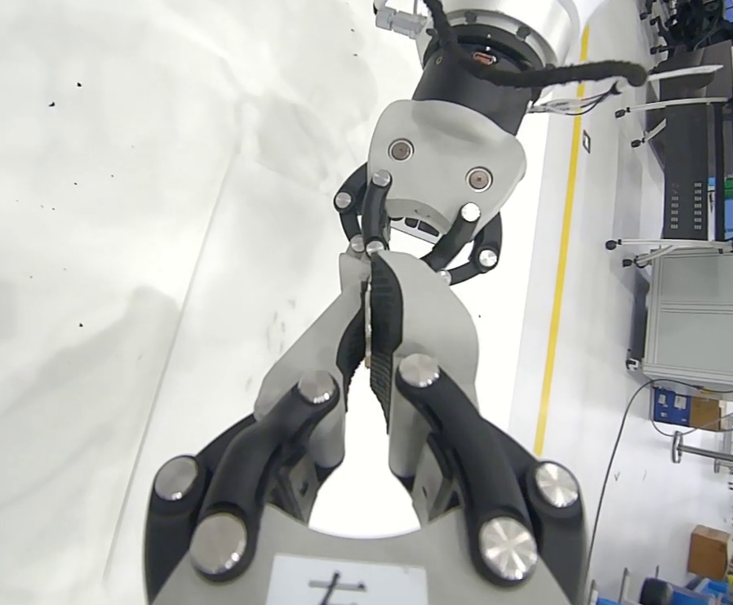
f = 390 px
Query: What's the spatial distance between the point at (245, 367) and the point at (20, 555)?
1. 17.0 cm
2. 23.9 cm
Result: 1. 17.0 cm
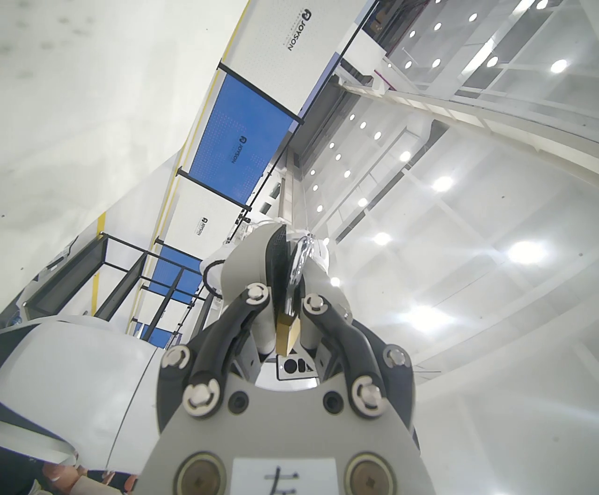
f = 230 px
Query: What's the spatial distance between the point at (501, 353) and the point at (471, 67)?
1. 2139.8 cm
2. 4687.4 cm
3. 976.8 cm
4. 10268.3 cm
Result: 3. 976.8 cm
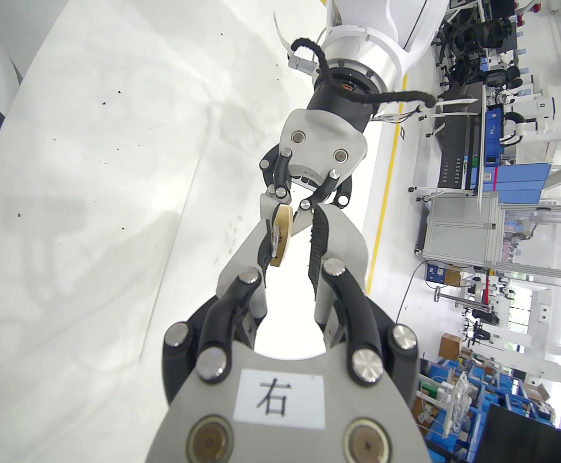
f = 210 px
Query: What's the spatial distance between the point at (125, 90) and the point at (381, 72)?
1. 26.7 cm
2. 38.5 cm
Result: 1. 26.7 cm
